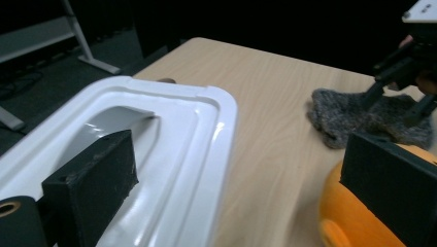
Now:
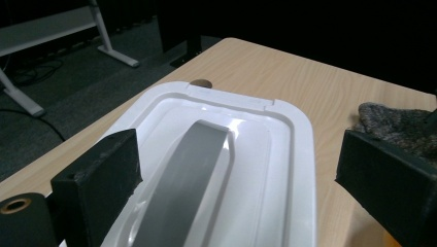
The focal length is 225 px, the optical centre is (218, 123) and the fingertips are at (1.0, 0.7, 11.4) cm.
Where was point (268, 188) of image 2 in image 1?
[185, 163]
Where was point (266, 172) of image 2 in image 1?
[187, 149]
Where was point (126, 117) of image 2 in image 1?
[64, 111]
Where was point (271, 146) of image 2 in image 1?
[197, 127]
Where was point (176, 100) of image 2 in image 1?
[118, 93]
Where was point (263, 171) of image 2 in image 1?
[184, 148]
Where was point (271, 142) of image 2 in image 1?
[197, 123]
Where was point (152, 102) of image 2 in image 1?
[92, 95]
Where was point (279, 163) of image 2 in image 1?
[201, 141]
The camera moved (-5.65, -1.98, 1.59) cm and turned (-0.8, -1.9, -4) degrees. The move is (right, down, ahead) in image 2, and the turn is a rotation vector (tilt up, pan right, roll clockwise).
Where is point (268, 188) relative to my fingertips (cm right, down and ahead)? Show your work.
Same point in image 1: (185, 163)
Lens distortion: small
With the camera's turn undone = (185, 163) rotated by (0.8, 1.9, 4) degrees = (190, 157)
Parallax in x = 190 − 268 = -78 px
Pixels from centre = 190 − 218 = -28 px
Depth = (focal length × move right − pixels from centre × move ahead) ÷ parallax = (225 × (-5.65) − (-28) × 1.59) ÷ (-78) = (-1271.25 − (-44.52)) ÷ (-78) = -1226.73 ÷ (-78) = 15.7 cm
Right of the camera = (x − centre x) × depth ÷ focal length = (268 − 218) × 15.7 ÷ 225 = 3.5 cm
Down from the camera = (y − centre y) × depth ÷ focal length = (188 − 123) × 15.7 ÷ 225 = 4.5 cm
From the fingertips = (right, down, depth) − fingertips = (3.5, 4.5, 15.7) − (1.0, 0.7, 11.4) = (2.5, 3.8, 4.3) cm
Between the fingers? no
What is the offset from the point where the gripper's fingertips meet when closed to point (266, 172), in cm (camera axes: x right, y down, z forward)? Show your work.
Same point in image 1: (187, 149)
Lens distortion: small
With the camera's turn undone = (187, 149) rotated by (0.8, 1.9, 4) degrees = (193, 144)
Parallax in x = 193 − 266 = -73 px
Pixels from centre = 193 − 218 = -25 px
Depth = (focal length × move right − pixels from centre × move ahead) ÷ parallax = (225 × (-5.65) − (-25) × 1.59) ÷ (-73) = (-1271.25 − (-39.75)) ÷ (-73) = -1231.5 ÷ (-73) = 16.9 cm
Right of the camera = (x − centre x) × depth ÷ focal length = (266 − 218) × 16.9 ÷ 225 = 3.6 cm
Down from the camera = (y − centre y) × depth ÷ focal length = (172 − 123) × 16.9 ÷ 225 = 3.7 cm
From the fingertips = (right, down, depth) − fingertips = (3.6, 3.7, 16.9) − (1.0, 0.7, 11.4) = (2.6, 3.0, 5.5) cm
Between the fingers? no
